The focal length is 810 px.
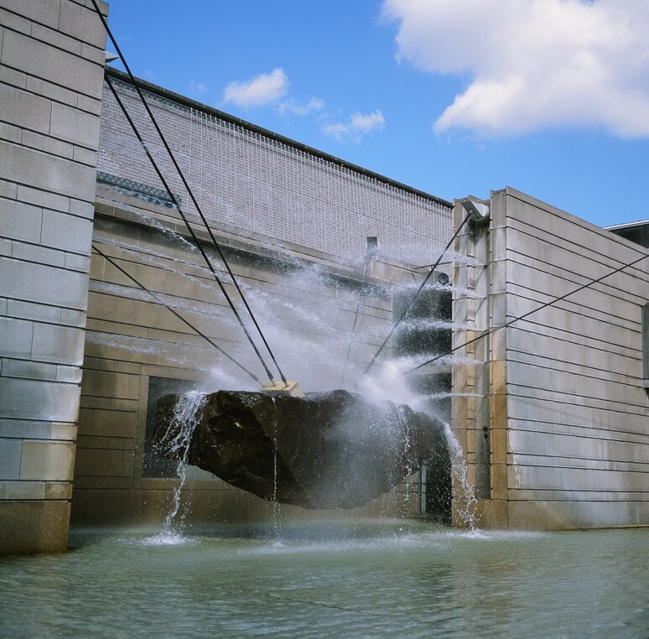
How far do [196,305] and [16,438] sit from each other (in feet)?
23.7

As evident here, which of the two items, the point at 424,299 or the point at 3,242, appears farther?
the point at 424,299

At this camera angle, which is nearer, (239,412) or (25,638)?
(25,638)

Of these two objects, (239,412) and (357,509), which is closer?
(239,412)

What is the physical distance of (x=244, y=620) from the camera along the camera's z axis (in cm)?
491

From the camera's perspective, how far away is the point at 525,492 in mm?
14367

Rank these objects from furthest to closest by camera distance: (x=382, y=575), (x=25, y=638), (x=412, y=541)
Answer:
(x=412, y=541) > (x=382, y=575) > (x=25, y=638)

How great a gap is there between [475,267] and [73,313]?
27.5 ft

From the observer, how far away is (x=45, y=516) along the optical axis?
879cm

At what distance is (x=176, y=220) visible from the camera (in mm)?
15227

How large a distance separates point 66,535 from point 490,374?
27.3 ft

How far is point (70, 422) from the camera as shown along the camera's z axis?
30.0ft

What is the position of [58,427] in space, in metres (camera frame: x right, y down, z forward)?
(-2.97, 1.20, 9.02)

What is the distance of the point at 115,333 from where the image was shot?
14383 millimetres

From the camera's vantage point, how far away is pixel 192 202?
15.9 m

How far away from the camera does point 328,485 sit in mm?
10719

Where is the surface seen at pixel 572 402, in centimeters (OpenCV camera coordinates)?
(487, 164, 1588)

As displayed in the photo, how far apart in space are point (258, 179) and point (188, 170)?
1.82 m

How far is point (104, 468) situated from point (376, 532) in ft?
15.8

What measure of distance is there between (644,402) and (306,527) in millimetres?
8342

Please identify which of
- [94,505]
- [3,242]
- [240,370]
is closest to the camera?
[3,242]

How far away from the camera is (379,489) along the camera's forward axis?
11305mm

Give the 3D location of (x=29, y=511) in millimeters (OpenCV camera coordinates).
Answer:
(-3161, 2055, 8664)
